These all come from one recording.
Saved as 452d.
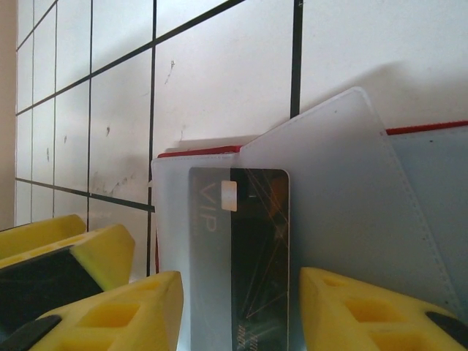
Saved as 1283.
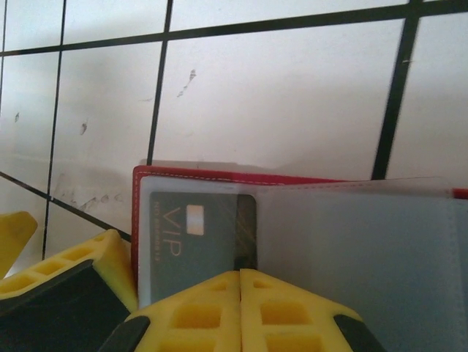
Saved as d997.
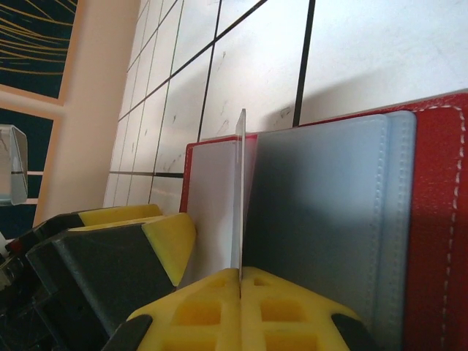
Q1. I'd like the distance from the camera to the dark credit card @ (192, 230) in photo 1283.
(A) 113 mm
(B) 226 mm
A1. A

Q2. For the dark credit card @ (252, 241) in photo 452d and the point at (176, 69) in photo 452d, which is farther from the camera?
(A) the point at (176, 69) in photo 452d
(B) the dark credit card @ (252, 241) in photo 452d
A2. A

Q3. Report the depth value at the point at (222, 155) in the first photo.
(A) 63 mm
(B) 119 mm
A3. B

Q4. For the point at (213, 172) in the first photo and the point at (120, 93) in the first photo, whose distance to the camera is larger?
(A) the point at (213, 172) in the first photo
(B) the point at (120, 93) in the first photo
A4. B

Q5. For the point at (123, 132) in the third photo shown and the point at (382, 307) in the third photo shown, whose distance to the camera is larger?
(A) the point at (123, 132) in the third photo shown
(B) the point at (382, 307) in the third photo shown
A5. A

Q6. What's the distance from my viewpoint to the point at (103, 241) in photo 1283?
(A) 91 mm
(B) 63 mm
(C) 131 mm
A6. C

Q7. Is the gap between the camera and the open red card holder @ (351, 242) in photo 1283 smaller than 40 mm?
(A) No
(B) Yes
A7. A

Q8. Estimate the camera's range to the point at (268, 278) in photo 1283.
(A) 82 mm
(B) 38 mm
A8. A

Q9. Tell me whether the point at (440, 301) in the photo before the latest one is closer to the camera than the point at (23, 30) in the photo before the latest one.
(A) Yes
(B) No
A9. A

